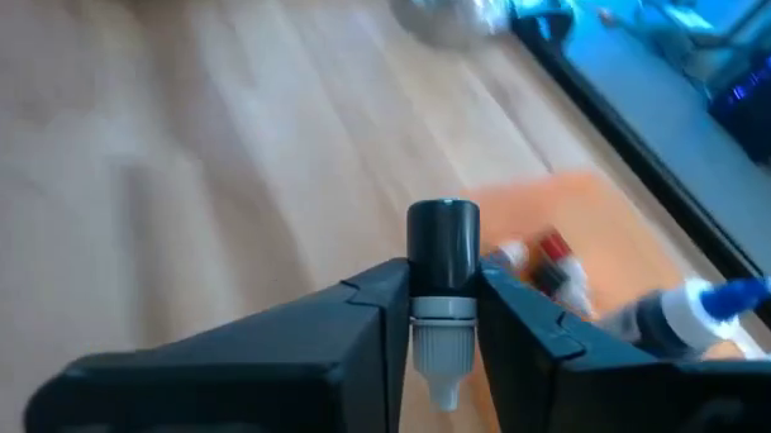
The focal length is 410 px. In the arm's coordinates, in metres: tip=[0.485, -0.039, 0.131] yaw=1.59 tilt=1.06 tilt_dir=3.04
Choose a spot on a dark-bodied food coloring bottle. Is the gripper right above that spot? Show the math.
Dark-bodied food coloring bottle: pixel (445, 288)
Going straight down, the gripper lands at: (446, 277)
Gap right in the picture ≈ -0.004 m
Gap up in the picture ≈ -0.008 m
Picture right, in the arm's axes = (cos(yaw), sin(yaw)) = (cos(1.59), sin(1.59)) = (-0.019, 1.000)
Picture up, in the arm's axes = (-sin(yaw), cos(yaw)) = (-1.000, -0.019)
Move = gap right × picture right + gap up × picture up = -0.004 × (-0.019, 1.000) + (-0.008) × (-1.000, -0.019) = (0.008, -0.004) m
New position = tip + move = (0.485, -0.039) + (0.008, -0.004) = (0.493, -0.043) m
Distance to move = √(0.008² + (-0.004)²) = 0.009 m
Lined up (within 0.02 m)? 0.009 < 0.02, so yes
